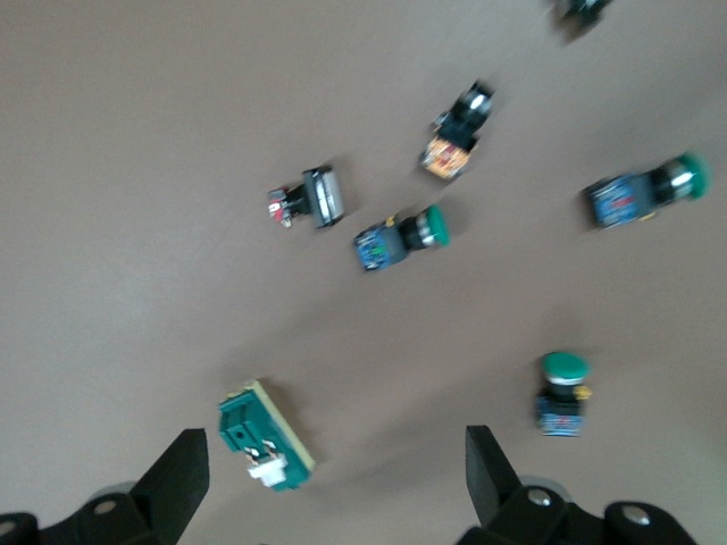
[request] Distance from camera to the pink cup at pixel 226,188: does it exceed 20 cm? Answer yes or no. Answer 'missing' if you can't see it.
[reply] missing
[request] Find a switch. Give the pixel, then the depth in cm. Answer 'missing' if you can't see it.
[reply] 267,436, 44.5 cm
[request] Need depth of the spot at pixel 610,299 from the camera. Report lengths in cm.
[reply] 39.7 cm
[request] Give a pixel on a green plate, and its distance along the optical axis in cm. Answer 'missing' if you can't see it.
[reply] missing
